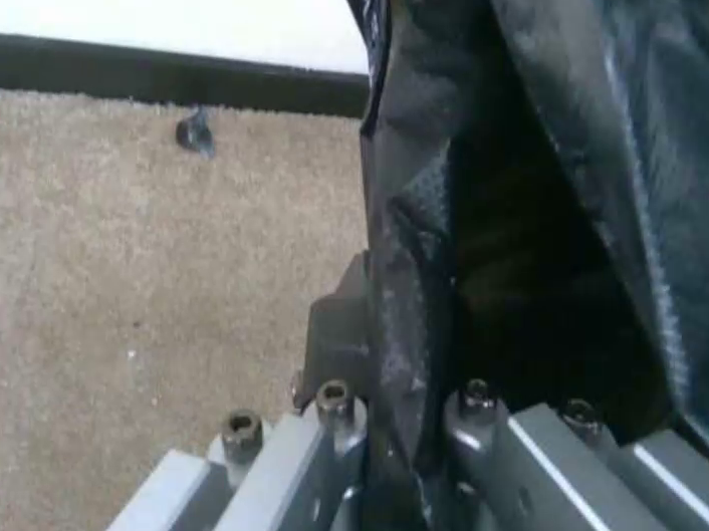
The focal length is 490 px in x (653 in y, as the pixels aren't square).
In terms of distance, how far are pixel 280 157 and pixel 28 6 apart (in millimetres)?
270

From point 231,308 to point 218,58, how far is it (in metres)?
0.21

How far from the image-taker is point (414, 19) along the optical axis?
0.11 metres

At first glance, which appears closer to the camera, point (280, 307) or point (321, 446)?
point (321, 446)

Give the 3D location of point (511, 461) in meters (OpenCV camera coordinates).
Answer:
(0.028, 0.026, 0.088)

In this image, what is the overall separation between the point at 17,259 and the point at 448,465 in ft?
1.58

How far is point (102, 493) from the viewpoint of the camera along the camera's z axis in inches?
15.97

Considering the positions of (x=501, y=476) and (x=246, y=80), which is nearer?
(x=501, y=476)

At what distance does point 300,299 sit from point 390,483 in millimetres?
434

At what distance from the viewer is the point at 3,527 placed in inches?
14.84

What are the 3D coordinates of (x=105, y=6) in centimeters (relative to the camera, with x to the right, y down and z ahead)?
(-24.0, -18.7, 45.6)

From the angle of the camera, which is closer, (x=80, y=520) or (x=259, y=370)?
(x=80, y=520)

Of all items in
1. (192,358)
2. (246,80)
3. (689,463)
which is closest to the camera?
(689,463)

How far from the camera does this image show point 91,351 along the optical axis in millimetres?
439

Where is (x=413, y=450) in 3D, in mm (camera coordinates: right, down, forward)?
(11, 27, 96)

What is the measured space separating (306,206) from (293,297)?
0.291ft

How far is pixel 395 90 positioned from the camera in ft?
0.38

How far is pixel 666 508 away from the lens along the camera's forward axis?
7.9 cm

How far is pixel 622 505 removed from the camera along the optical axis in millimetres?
73

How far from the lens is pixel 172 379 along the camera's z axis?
0.45 metres

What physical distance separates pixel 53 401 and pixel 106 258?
10.9cm

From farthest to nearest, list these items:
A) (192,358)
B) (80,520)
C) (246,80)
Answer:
1. (246,80)
2. (192,358)
3. (80,520)

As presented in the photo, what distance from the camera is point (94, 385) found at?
431mm
